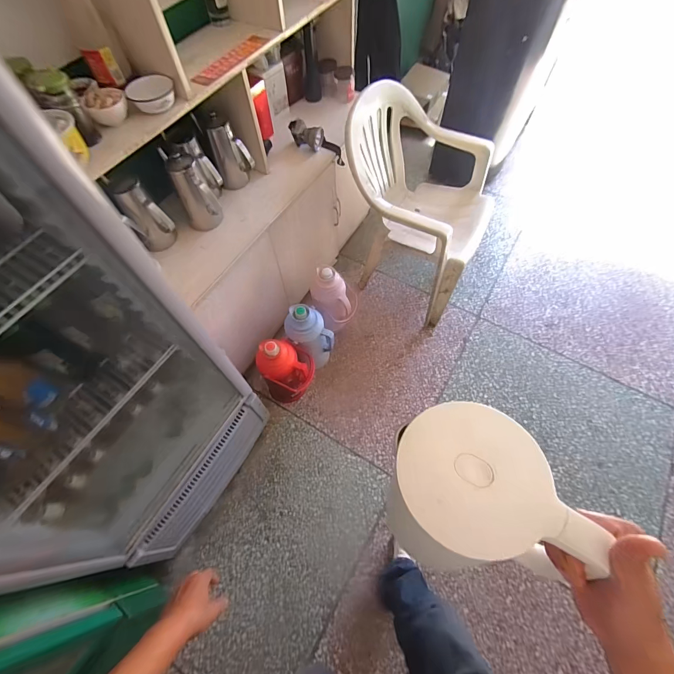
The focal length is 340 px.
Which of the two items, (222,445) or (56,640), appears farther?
(222,445)

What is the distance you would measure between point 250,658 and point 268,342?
3.237 ft

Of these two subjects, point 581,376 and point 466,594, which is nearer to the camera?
point 466,594

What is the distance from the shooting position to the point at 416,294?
1.688m

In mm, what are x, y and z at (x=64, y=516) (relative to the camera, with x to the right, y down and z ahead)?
(-642, 422, 805)

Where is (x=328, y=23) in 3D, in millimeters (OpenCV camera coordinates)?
(-33, -1188, 1291)

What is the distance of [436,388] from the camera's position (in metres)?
1.444

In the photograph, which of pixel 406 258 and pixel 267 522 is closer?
pixel 267 522

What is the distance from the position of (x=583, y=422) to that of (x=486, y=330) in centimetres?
51.1

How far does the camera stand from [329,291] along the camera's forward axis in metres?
1.329

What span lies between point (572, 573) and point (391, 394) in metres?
1.114

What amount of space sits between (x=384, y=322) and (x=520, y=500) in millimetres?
1304

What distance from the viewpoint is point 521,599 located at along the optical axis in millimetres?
1099

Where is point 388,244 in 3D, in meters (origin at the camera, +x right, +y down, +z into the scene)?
(0.211, -0.384, 1.412)

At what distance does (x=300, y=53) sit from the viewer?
4.446 feet

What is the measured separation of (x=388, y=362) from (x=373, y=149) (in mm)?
844

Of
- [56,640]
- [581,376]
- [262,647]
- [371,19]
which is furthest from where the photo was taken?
[371,19]

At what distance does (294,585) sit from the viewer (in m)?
1.142

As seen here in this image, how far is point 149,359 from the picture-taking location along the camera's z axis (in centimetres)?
85.0

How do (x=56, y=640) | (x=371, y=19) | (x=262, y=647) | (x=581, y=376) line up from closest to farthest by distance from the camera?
1. (x=56, y=640)
2. (x=262, y=647)
3. (x=581, y=376)
4. (x=371, y=19)

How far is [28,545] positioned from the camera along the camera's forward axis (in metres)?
0.745

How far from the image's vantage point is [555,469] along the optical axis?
1.304m

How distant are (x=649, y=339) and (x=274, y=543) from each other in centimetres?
175.9
